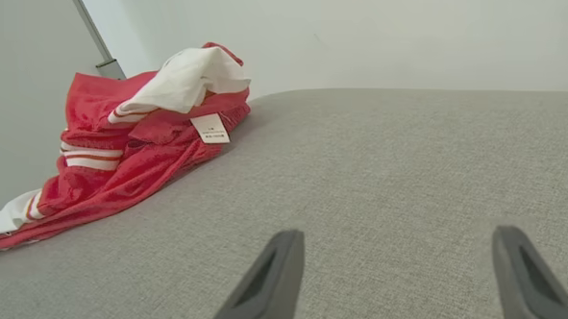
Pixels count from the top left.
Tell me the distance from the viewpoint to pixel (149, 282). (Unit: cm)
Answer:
I'd estimate 32 cm.
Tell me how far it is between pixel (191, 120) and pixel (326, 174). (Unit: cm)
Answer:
Roughly 17 cm in a straight line.
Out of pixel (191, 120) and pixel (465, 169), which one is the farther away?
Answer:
That's pixel (191, 120).
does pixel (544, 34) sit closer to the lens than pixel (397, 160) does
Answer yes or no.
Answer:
No
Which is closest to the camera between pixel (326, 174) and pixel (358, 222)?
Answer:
That's pixel (358, 222).
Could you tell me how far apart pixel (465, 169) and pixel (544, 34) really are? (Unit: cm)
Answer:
Straight line: 35 cm.
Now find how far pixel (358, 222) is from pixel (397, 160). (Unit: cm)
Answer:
~7 cm
